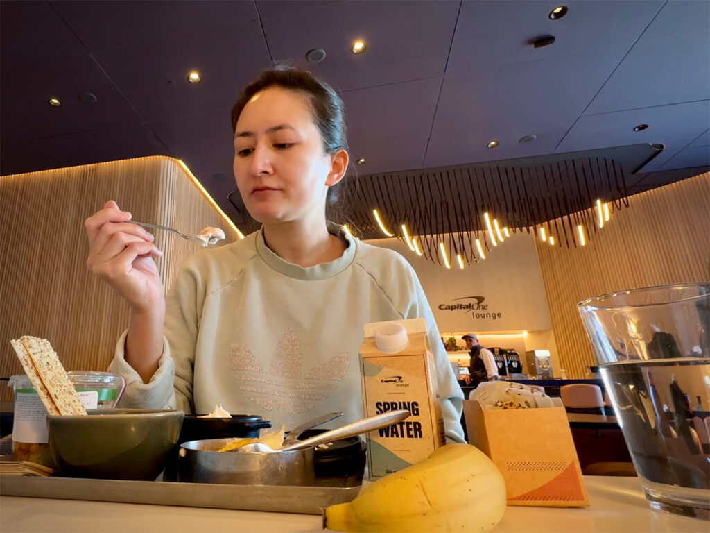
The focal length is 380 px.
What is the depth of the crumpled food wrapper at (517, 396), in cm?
44.3
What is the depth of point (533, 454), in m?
0.402
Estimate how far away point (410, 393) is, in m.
0.461
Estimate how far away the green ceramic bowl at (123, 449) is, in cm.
40.0
